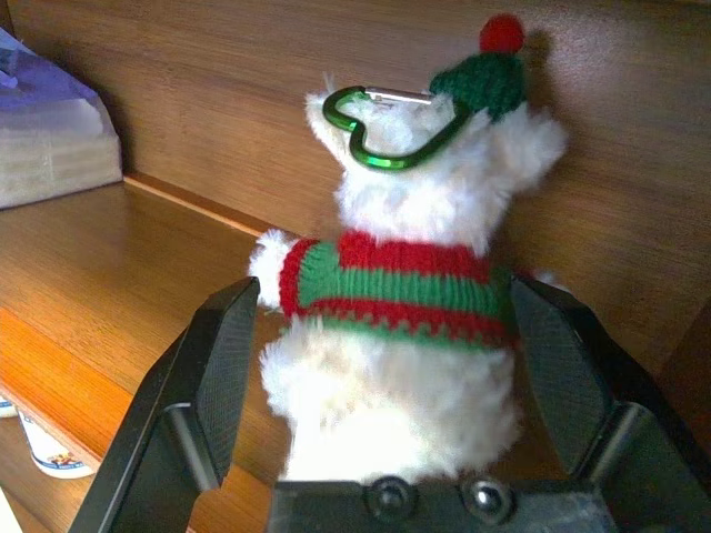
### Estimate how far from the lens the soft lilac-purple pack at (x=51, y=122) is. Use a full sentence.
The soft lilac-purple pack at (x=51, y=122) is at a depth of 10.7 in.

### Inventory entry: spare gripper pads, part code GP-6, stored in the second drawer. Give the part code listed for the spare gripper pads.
The part code for the spare gripper pads is GP-6.

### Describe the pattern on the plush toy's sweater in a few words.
Red and green horizontal stripes

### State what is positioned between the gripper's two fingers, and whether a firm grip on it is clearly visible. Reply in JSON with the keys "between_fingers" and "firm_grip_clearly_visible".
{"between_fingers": "white fluffy stuffed animal", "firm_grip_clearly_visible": false}

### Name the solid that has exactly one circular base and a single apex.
A cone

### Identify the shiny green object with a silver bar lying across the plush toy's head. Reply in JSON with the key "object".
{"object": "carabiner"}

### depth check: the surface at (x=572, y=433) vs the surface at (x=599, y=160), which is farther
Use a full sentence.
Of the two, the surface at (x=572, y=433) and the surface at (x=599, y=160), the farther is the surface at (x=599, y=160).

